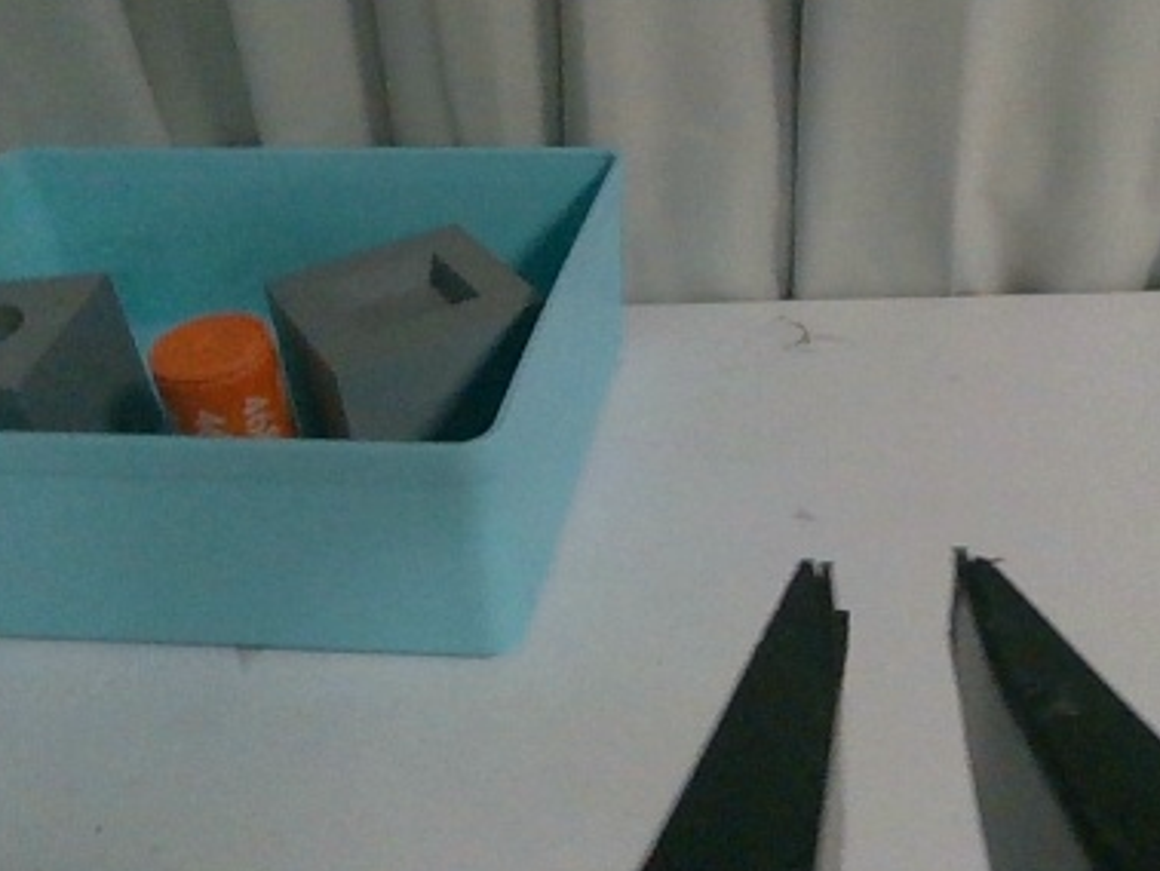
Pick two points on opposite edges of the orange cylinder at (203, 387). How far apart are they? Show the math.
Physical size ≈ 4.4 cm
Edge pixels: (161, 398), (280, 368)
Size in the image = √((280 - 161)² + (398 - 368)²) = 123 px
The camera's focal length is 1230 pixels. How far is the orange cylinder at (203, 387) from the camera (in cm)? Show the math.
Distance from the camera = focal length · physical size / size in the image = 1230 · 4.4 / 123 = 44.0 cm
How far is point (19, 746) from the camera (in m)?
0.410
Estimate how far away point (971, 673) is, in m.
0.090
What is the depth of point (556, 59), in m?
0.580
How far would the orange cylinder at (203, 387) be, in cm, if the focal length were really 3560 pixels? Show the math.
Distance from the camera = focal length · physical size / size in the image = 3560 · 4.4 / 123 = 127.3 cm
